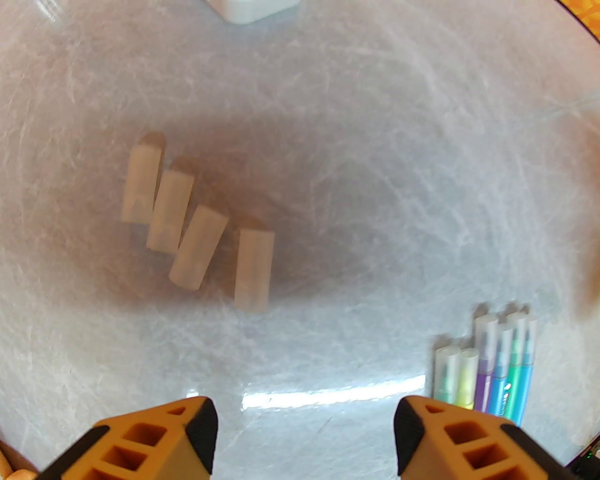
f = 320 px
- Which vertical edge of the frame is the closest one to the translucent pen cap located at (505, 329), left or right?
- Right.
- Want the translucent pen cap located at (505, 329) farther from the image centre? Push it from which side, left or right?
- Left.
